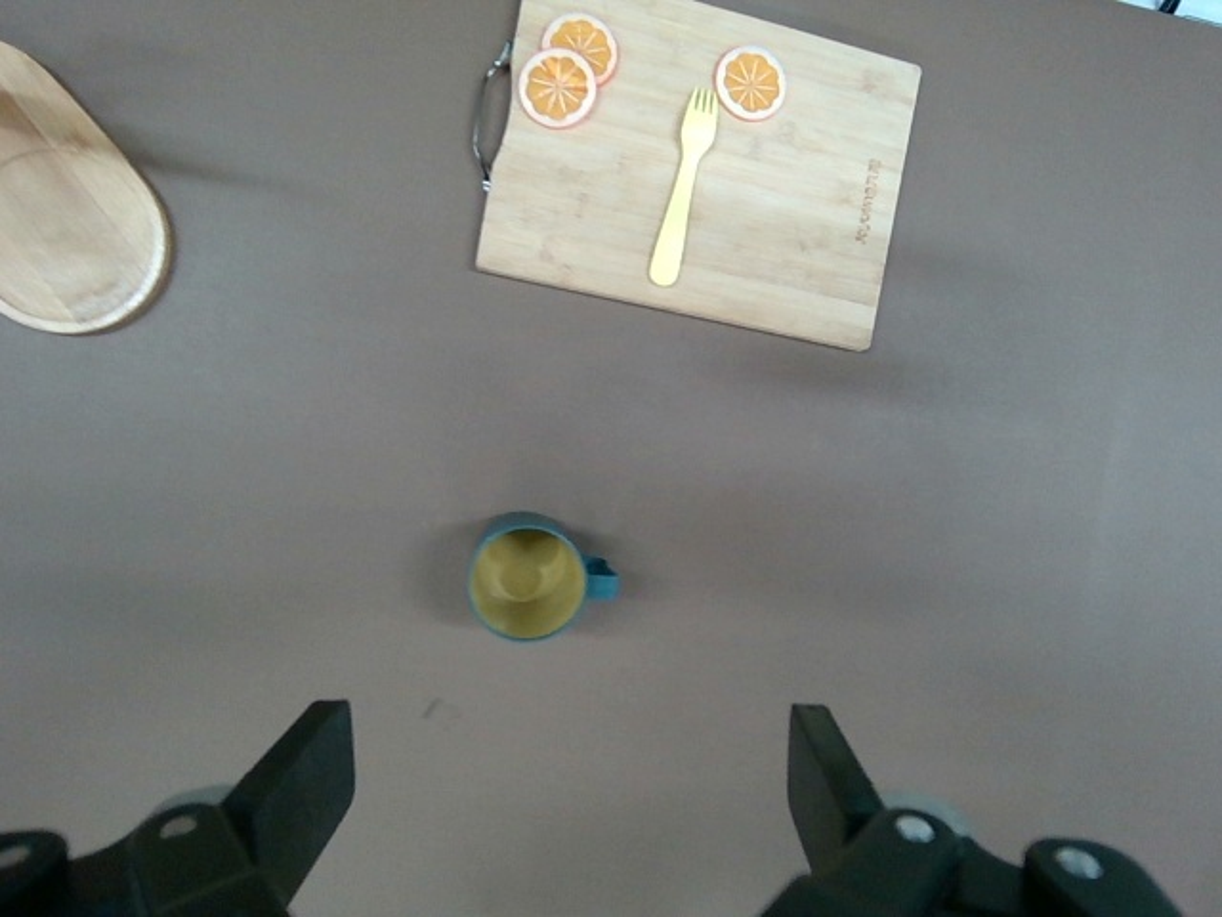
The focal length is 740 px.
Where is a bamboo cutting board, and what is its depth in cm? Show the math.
Position in the image: (764, 211)
Endpoints: (475, 112), (896, 202)
Apparent size = √((896 − 475)² + (202 − 112)²) = 431 px
Actual size ≈ 34.8 cm
Depth = focal length × actual size ÷ apparent size = 740 × 34.8 ÷ 431 = 59.7 cm
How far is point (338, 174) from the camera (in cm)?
55.9
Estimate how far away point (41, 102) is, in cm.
51.6
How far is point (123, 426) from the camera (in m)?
0.547
